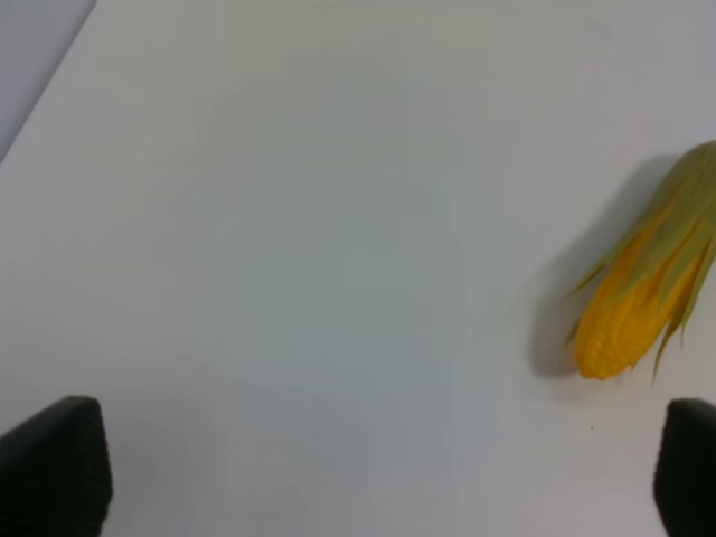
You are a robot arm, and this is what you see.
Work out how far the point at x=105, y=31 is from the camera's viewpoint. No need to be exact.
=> 20in
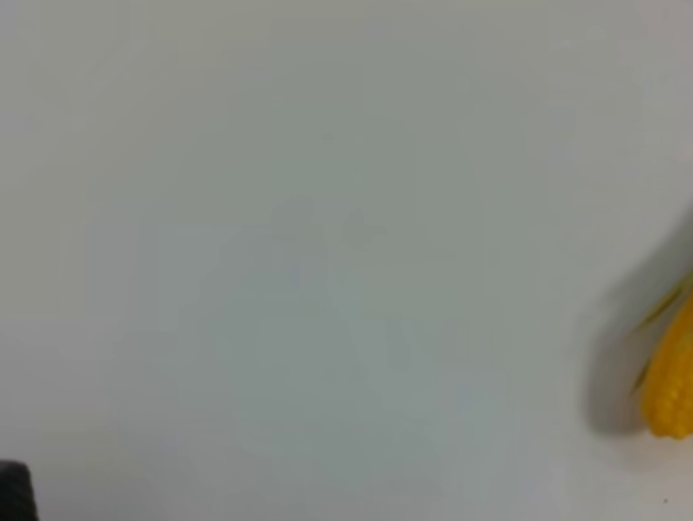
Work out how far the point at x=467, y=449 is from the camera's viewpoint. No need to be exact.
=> 15in
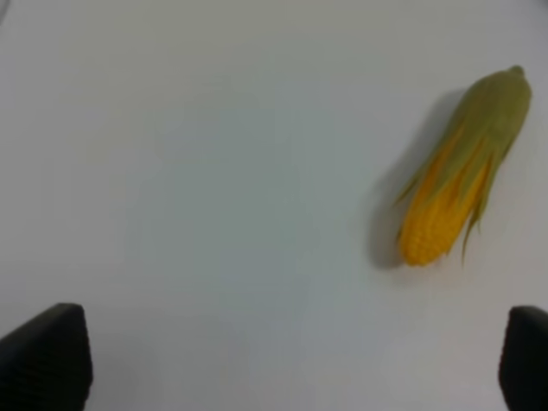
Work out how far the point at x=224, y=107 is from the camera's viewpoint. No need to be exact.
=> 18in
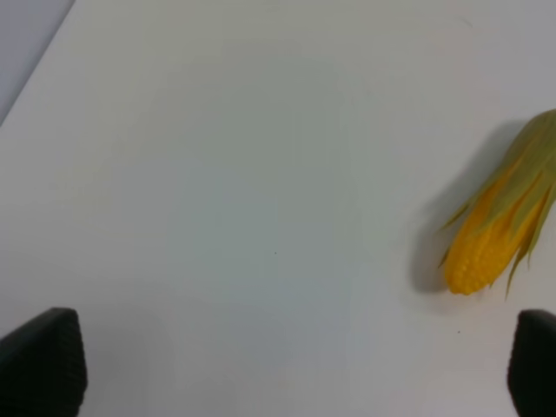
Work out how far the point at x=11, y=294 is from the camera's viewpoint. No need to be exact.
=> 15in
